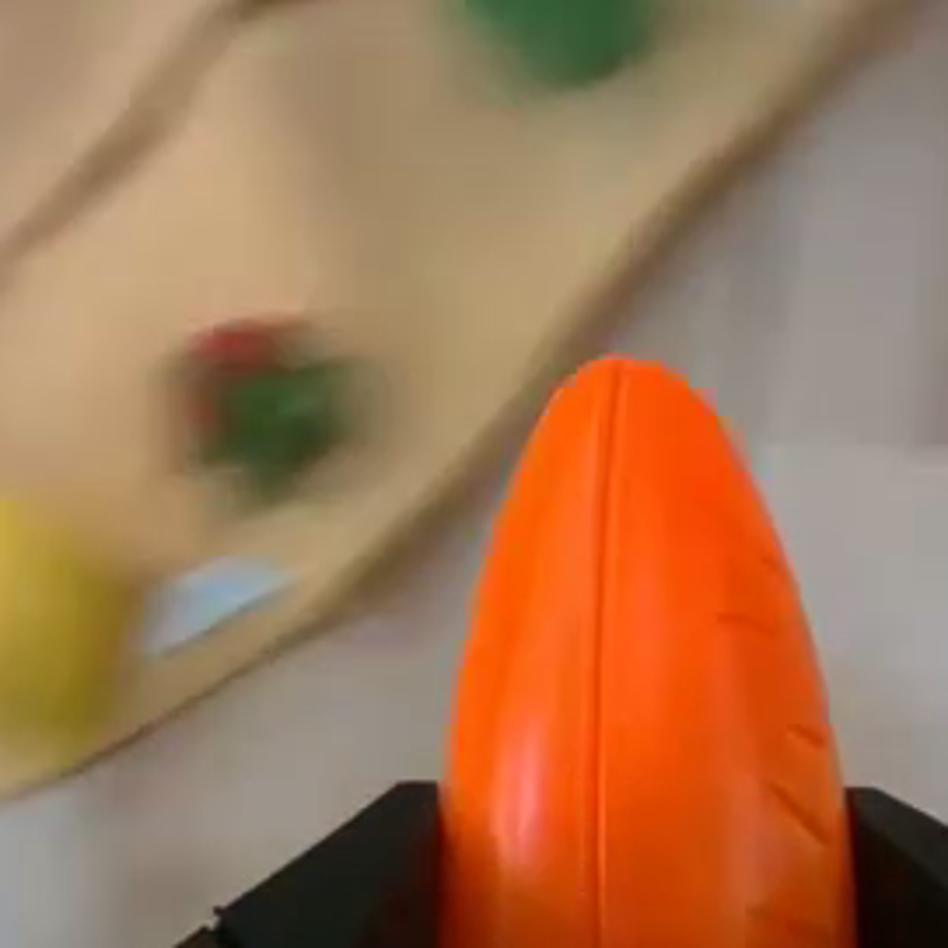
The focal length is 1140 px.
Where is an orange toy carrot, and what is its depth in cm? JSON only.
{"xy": [648, 785], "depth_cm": 9.0}
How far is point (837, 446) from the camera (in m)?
0.24
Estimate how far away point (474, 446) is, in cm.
24.0
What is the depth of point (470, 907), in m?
0.09
